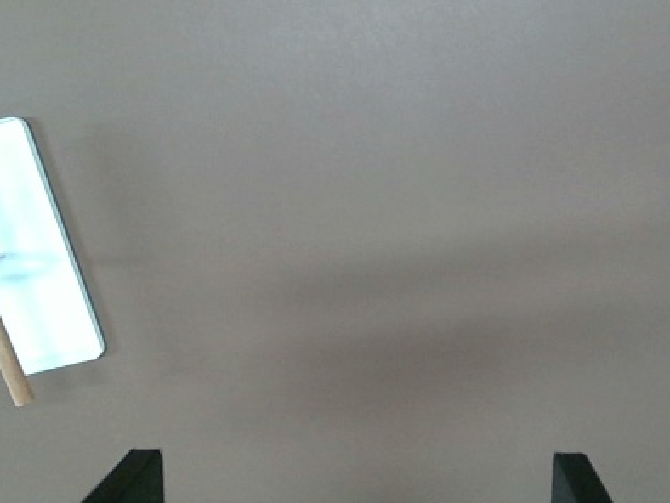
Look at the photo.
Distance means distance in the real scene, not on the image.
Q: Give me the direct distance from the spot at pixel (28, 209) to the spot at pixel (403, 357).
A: Roughly 37.6 cm.
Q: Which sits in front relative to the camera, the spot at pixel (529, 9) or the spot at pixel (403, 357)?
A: the spot at pixel (529, 9)
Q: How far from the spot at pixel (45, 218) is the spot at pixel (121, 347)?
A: It's about 14.2 cm.
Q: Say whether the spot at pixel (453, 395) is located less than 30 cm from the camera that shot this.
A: No
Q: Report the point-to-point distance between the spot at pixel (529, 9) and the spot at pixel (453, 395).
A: Looks like 36.1 cm.
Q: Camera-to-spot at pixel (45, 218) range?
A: I'd say 63.9 cm.
